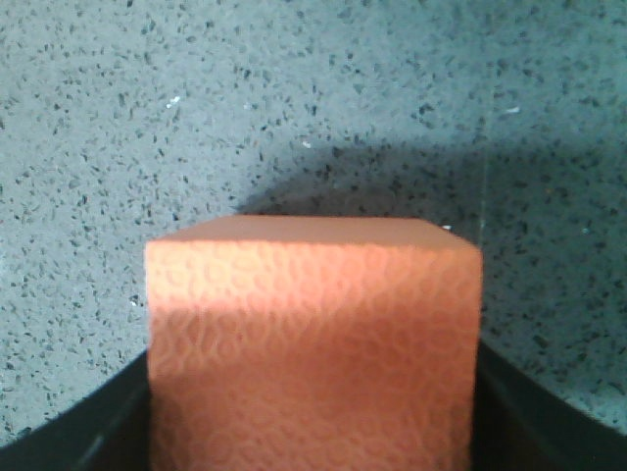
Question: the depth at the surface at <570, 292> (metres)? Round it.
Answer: 0.14 m.

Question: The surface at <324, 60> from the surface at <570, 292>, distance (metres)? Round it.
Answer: 0.10 m.

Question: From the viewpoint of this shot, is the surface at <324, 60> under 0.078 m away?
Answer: No.

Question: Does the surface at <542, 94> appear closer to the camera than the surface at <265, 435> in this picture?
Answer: No.

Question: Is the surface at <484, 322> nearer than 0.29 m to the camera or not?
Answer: Yes.

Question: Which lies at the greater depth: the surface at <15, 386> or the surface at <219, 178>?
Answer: The surface at <15, 386>.

